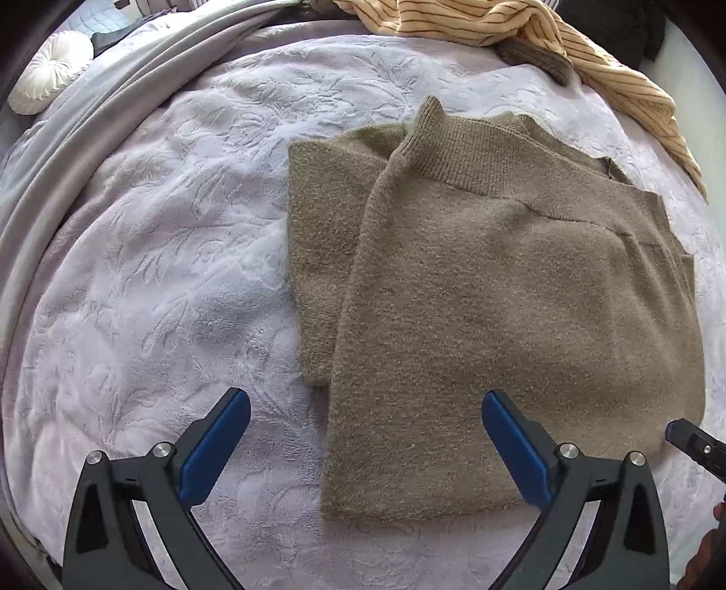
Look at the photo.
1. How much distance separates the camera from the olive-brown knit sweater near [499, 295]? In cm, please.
Its depth is about 13.7 cm.
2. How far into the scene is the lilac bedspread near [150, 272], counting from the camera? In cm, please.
Around 15.8 cm.
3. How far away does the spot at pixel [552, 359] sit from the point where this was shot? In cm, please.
Somewhere near 12.7 cm.
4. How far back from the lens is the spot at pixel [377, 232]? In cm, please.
That's 13.9 cm.
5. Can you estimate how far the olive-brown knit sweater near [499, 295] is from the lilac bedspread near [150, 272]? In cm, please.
Approximately 23.0 cm.
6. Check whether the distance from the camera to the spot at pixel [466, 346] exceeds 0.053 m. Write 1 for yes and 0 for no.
1
